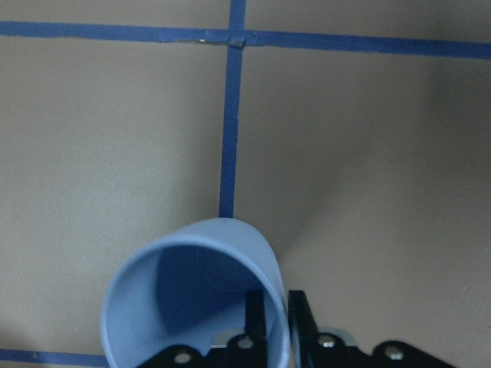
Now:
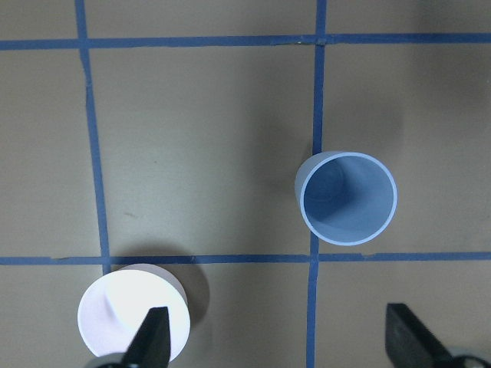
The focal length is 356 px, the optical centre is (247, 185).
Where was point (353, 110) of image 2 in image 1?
[284, 150]
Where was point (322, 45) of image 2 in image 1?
[238, 47]
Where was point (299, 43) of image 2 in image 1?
[203, 41]
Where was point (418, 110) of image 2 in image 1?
[385, 156]
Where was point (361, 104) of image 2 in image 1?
[297, 142]
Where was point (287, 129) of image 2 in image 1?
[182, 171]
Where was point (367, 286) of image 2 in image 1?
out of view
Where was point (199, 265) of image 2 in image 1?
[47, 363]
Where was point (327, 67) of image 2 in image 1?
[245, 82]
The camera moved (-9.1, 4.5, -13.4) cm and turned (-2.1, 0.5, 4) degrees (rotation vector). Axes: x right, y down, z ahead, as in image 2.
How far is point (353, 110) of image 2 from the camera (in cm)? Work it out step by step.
In image 1: (284, 150)
Lens distortion: small
Corrected for the turn = (284, 150) rotated by (2.1, -0.5, -4) degrees = (278, 134)
Parallax in x = 278 - 353 = -75 px
Pixels from centre = 278 - 247 = 31 px
Depth = (focal length * move right - pixels from centre * move ahead) / parallax = (356 * (-9.1) - 31 * (-13.4)) / (-75) = (-3239.6 - (-415.4)) / (-75) = -2824.2 / (-75) = 37.7 cm
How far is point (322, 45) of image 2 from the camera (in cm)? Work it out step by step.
In image 1: (238, 47)
Lens distortion: small
Corrected for the turn = (238, 47) rotated by (2.1, -0.5, -4) degrees = (225, 33)
Parallax in x = 225 - 322 = -97 px
Pixels from centre = 225 - 247 = -22 px
Depth = (focal length * move right - pixels from centre * move ahead) / parallax = (356 * (-9.1) - (-22) * (-13.4)) / (-97) = (-3239.6 - 294.8) / (-97) = -3534.4 / (-97) = 36.4 cm
